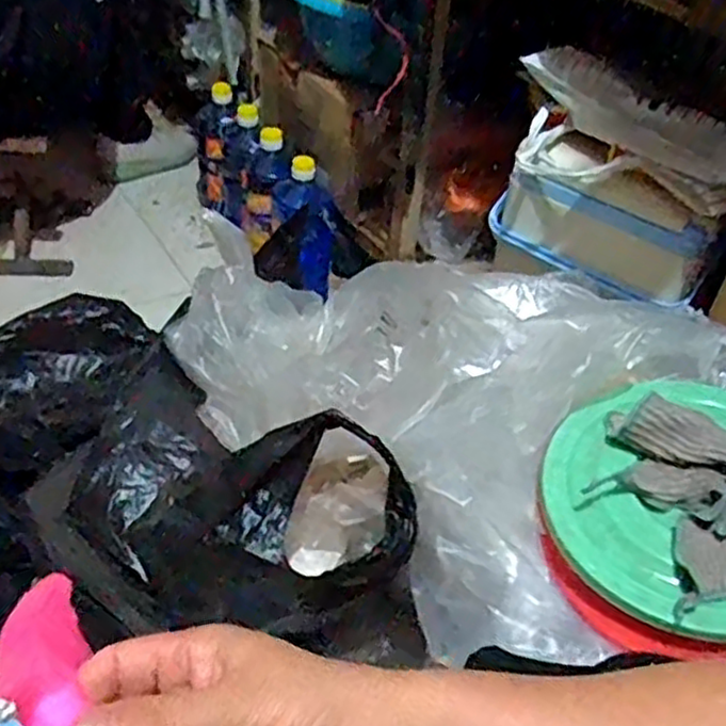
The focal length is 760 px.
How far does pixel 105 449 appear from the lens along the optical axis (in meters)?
0.64

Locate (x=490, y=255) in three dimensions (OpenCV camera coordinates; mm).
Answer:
(202, -170, 1204)

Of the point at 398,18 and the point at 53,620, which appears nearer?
the point at 53,620

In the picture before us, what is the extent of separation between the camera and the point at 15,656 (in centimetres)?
27.3

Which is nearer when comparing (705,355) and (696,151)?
(705,355)

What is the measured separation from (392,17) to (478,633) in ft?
2.70

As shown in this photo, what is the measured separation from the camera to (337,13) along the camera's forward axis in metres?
1.18

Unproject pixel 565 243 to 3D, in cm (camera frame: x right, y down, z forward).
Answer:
(24.5, -14.4, 92.2)

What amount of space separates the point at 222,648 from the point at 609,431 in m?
0.41

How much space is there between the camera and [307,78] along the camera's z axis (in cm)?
124.6

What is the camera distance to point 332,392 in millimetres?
592

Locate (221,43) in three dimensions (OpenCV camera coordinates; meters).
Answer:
(-0.278, -0.626, 1.494)

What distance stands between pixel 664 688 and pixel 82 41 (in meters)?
1.55

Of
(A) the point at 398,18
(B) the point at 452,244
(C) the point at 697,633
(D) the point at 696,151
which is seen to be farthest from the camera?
(B) the point at 452,244

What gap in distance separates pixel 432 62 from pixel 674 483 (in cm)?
72.1

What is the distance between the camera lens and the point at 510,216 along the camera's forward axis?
0.95 m

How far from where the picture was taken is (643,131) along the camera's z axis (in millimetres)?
836

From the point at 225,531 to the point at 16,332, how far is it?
719 mm

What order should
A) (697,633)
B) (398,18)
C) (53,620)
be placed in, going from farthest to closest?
1. (398,18)
2. (697,633)
3. (53,620)

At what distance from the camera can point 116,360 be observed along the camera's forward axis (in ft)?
3.75

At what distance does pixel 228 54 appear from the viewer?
1.50m

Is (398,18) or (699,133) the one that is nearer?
(699,133)

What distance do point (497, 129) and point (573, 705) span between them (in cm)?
92.4
